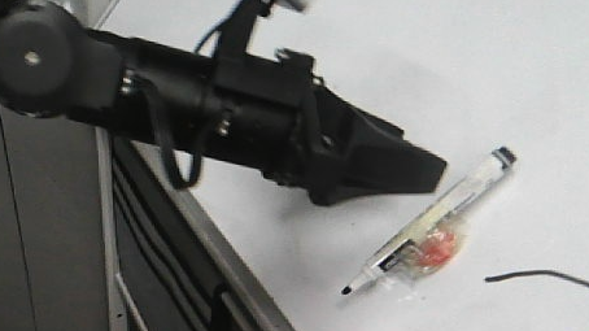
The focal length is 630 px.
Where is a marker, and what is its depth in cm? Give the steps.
Position in the image: (468, 188)
Endpoints: (346, 294), (512, 152)
Apparent span = sqrt((512 - 346)^2 + (294 - 152)^2) = 218 px
Physical span ≈ 13.6 cm
Distance from the camera = focal length * physical span / apparent span = 630 * 13.6 / 218 = 39.3 cm
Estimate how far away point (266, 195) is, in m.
0.550
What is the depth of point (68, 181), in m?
1.134
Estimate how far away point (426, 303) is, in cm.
41.3
